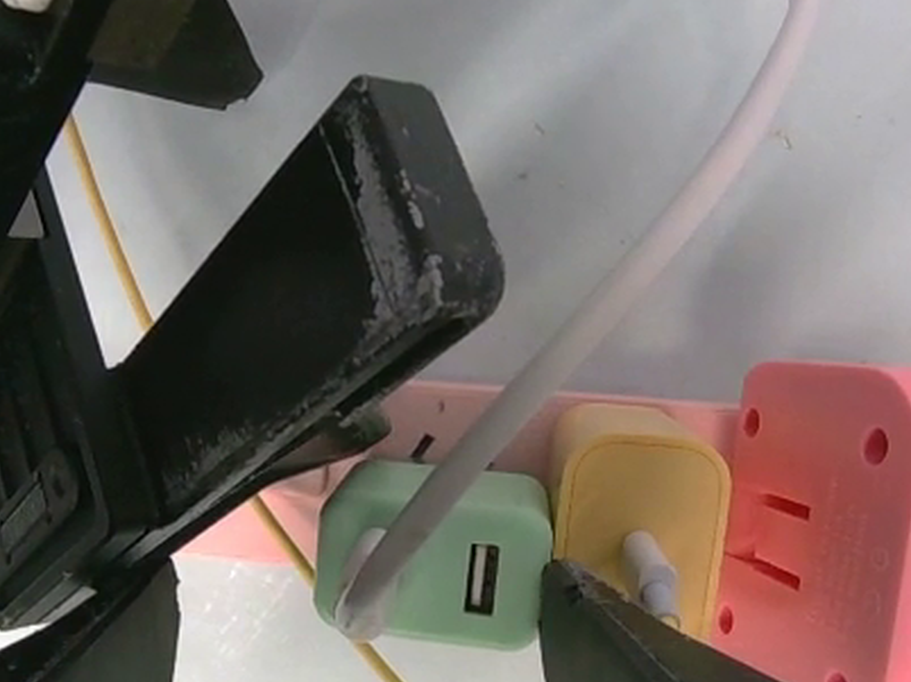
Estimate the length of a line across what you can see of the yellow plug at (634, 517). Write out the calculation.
True span ≈ 2.8 cm
Opposite edges: (556, 506), (724, 530)
Apparent span = √((724 − 556)² + (530 − 506)²) = 170 px
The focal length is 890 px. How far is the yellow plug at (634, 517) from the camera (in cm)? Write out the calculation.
Distance from the camera = focal length × true span ÷ apparent span = 890 × 2.8 ÷ 170 = 14.7 cm
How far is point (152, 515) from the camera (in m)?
0.102
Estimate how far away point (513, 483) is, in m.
0.161
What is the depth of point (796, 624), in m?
0.155
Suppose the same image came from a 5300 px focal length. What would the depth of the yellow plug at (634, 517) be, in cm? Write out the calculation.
Distance from the camera = focal length × true span ÷ apparent span = 5300 × 2.8 ÷ 170 = 87.3 cm
